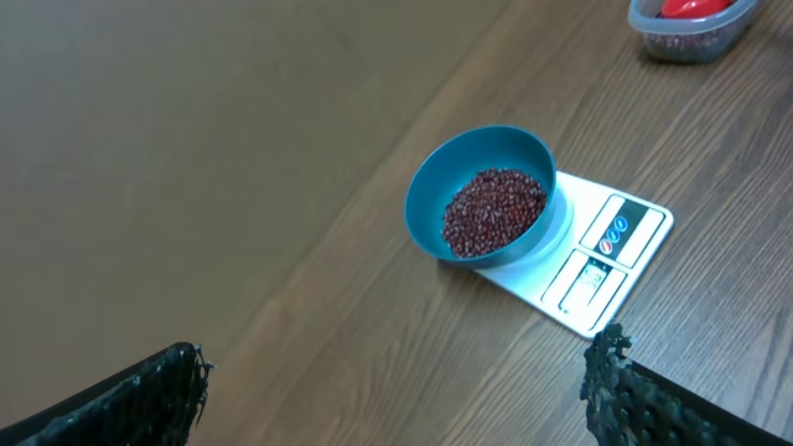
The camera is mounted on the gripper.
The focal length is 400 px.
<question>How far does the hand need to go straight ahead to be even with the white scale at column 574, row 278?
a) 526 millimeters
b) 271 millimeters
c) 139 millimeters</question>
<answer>b)</answer>
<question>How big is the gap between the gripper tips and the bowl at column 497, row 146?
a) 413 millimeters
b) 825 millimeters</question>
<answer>a)</answer>
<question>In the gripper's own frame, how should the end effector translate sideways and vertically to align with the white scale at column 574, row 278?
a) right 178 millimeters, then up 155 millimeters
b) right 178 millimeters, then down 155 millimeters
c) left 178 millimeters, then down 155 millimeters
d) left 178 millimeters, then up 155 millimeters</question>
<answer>b)</answer>
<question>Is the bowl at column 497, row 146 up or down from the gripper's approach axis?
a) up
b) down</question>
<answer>b)</answer>
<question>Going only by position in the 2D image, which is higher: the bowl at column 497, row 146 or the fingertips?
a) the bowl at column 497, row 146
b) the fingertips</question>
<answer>a)</answer>
